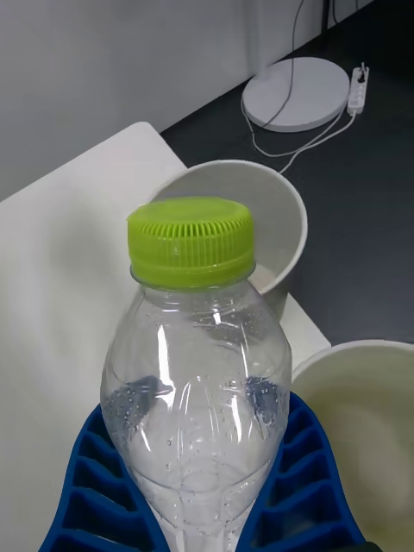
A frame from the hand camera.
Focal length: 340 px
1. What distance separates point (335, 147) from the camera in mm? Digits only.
1674
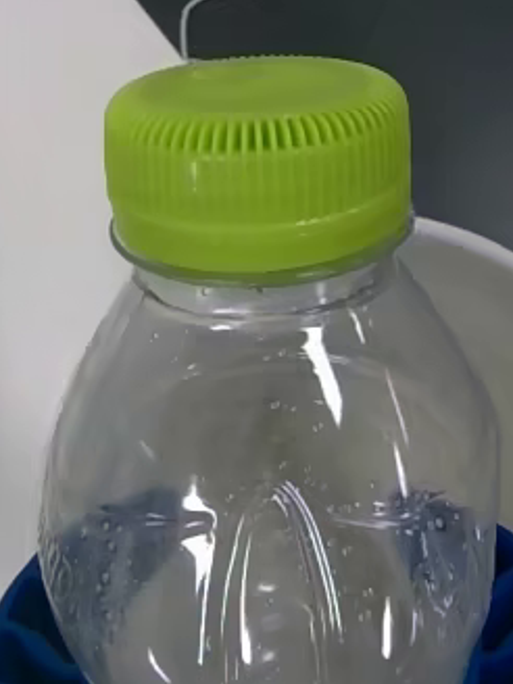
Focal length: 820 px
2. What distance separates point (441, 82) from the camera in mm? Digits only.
1304
